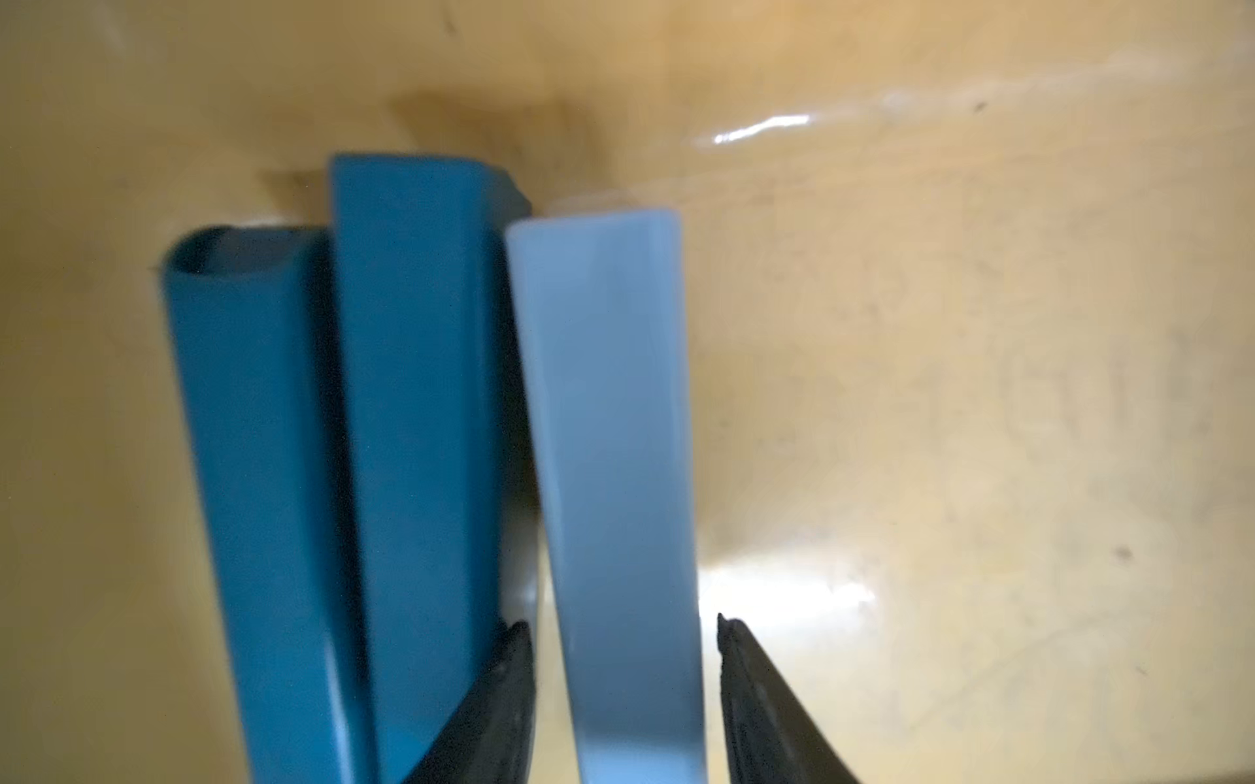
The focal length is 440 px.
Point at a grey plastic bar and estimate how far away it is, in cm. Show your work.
Position in the image: (612, 441)
Edge pixels: (542, 504), (692, 495)
Apparent span = sqrt((692 - 542)**2 + (504 - 495)**2) = 150 px
True span ~ 2.5 cm
Distance from the camera = focal length * true span / apparent span = 440 * 2.5 / 150 = 7.3 cm
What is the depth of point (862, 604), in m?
0.11
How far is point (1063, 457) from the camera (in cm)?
10.3
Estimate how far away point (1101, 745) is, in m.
0.12
